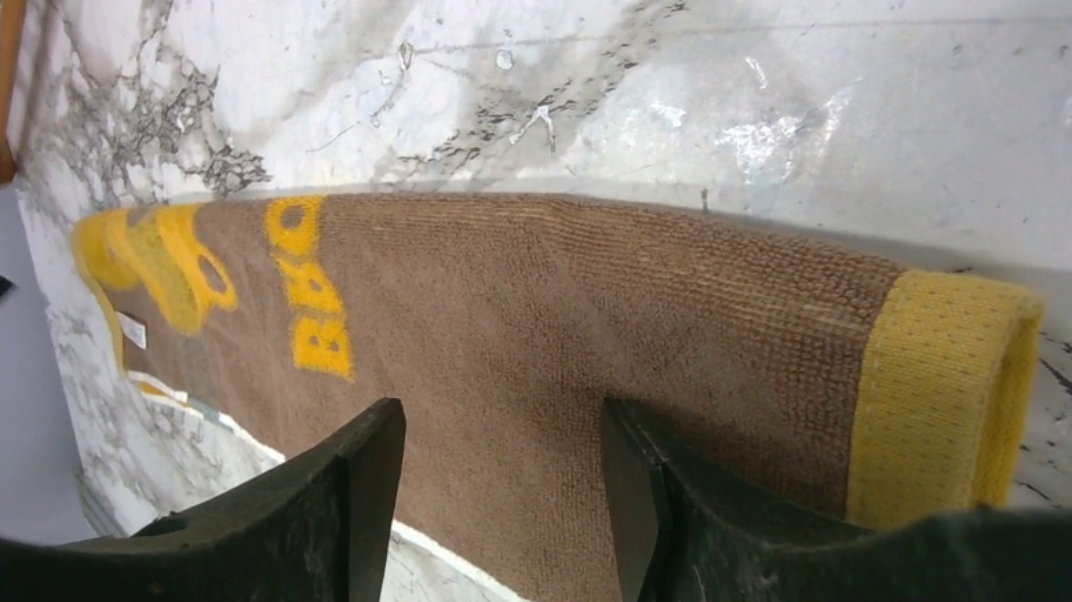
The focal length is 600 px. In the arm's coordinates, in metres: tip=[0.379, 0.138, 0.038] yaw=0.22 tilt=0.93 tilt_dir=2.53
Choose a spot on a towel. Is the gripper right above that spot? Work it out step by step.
Towel: pixel (832, 364)
Where the gripper would land: (546, 391)
Gap right in the image ≈ 0.073 m
Gap up in the image ≈ 0.024 m
Image right, in the arm's axes = (cos(yaw), sin(yaw)) = (cos(0.22), sin(0.22)) = (0.976, 0.218)
Image up, in the arm's axes = (-sin(yaw), cos(yaw)) = (-0.218, 0.976)
Move = gap right × image right + gap up × image up = 0.073 × (0.976, 0.218) + 0.024 × (-0.218, 0.976) = (0.066, 0.039) m
Goal = tip + move = (0.379, 0.138) + (0.066, 0.039) = (0.445, 0.177) m
Length of the move = √(0.066² + 0.039²) = 0.077 m
Lined up (within 0.02 m)? 0.077 ≥ 0.02, so no
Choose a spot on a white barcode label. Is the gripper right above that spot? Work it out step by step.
White barcode label: pixel (130, 327)
Where the gripper would land: (546, 391)
Gap right in the image ≈ -0.370 m
Gap up in the image ≈ -0.036 m, ignoring height (the point only appears above the landing spot because of the viewpoint)
Image right, in the arm's axes = (cos(yaw), sin(yaw)) = (cos(0.22), sin(0.22)) = (0.976, 0.218)
Image up, in the arm's axes = (-sin(yaw), cos(yaw)) = (-0.218, 0.976)
Move = gap right × image right + gap up × image up = -0.370 × (0.976, 0.218) + (-0.036) × (-0.218, 0.976) = (-0.353, -0.116) m
Goal = tip + move = (0.379, 0.138) + (-0.353, -0.116) = (0.026, 0.022) m
Length of the move = √((-0.353)² + (-0.116)²) = 0.372 m
Lined up (within 0.02 m)? 0.372 ≥ 0.02, so no
